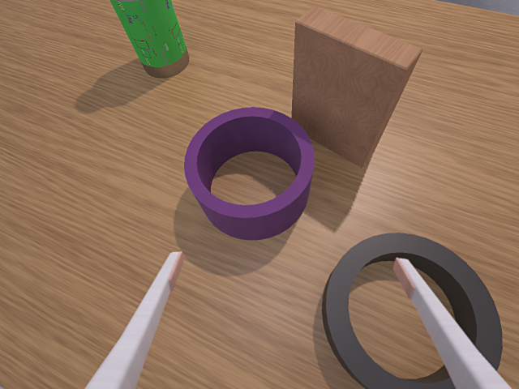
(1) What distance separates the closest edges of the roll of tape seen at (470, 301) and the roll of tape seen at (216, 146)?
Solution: ~4.5 centimeters
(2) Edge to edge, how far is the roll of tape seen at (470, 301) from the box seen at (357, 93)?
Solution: ~6.7 centimeters
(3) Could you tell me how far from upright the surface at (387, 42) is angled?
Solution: ~90°
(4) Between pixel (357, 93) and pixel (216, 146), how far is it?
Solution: ~11.4 centimeters
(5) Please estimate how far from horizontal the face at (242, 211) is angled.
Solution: ~0°
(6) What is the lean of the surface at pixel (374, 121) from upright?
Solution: ~0°
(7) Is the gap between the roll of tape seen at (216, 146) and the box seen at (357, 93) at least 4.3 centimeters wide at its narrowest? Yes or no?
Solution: no
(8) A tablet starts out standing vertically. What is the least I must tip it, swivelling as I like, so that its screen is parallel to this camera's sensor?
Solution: ~63°
